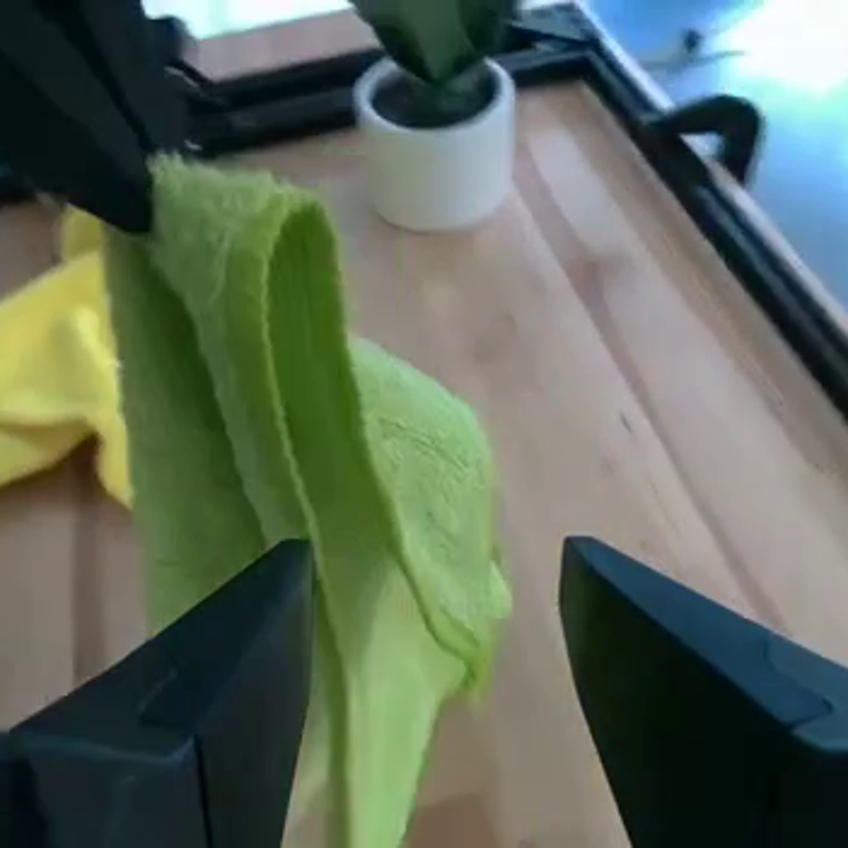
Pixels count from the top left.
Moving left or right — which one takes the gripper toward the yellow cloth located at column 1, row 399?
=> Left.
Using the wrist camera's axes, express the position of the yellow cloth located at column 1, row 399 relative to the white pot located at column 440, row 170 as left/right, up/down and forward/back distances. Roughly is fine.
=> 24 centimeters to the left; 15 centimeters down; 8 centimeters back.
